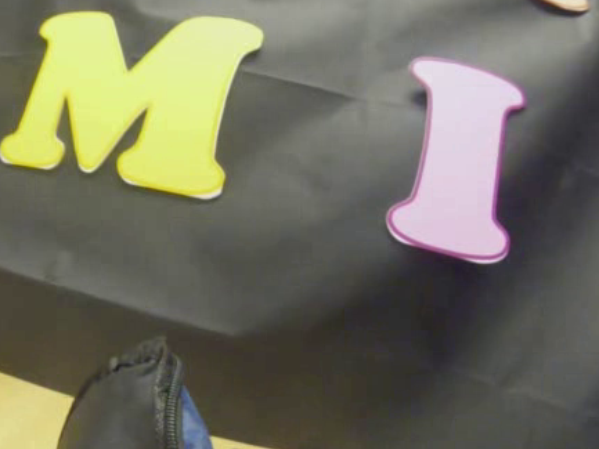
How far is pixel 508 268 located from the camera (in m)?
0.543

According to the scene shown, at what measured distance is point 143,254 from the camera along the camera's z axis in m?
0.558

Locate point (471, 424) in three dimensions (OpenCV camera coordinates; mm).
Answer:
(252, 288, 541)

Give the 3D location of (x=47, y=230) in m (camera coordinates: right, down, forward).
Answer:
(-0.340, -0.007, 0.560)

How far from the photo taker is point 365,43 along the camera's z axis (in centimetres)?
59.6

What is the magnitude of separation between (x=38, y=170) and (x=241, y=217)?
305 mm

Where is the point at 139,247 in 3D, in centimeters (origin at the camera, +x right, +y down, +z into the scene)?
(-20.3, 2.9, 55.9)

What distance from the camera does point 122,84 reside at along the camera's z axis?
1.933 ft

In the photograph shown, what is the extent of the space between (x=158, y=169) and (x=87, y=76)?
0.690 ft

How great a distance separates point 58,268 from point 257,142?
32.5 cm

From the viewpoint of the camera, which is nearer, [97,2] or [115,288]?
[115,288]

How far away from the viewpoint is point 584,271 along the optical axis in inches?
21.10

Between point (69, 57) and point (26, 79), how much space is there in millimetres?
79

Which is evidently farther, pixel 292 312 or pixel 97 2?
pixel 97 2

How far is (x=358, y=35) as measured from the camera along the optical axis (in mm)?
599

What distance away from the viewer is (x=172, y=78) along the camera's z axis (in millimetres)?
589

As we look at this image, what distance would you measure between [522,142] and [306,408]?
1.640 feet

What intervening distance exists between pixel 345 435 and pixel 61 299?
0.456 m

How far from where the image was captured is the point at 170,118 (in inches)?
22.92

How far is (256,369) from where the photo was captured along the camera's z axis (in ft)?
1.818
